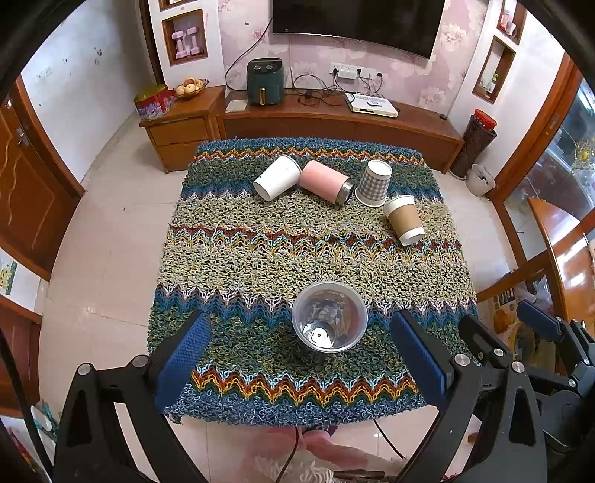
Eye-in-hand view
**Question:** What's the depth to the air fryer at pixel (265, 81) (cm)?
**Answer:** 104.2 cm.

**Question:** What's the depth to the knitted cover at pixel (260, 260) (cm)?
**Answer:** 40.4 cm.

**Question:** What's the depth to the brown paper cup at pixel (404, 219) (cm)?
**Answer:** 39.5 cm.

**Question:** What's the depth to the pink tumbler at pixel (325, 182) (cm)?
**Answer:** 43.0 cm.

**Question:** What's the depth to the wooden TV cabinet at pixel (334, 123) (cm)?
**Answer:** 121.9 cm.

**Question:** What's the depth to the white cup at pixel (277, 177) (cm)?
**Answer:** 42.9 cm.

**Question:** what depth is the spot at (123, 355) at
Measure in cm.
**Answer:** 83.0 cm.

**Question:** Okay, the checked cup at pixel (375, 182) versus the spot at (171, 146): which one's closer to the camera?
**Answer:** The checked cup at pixel (375, 182).

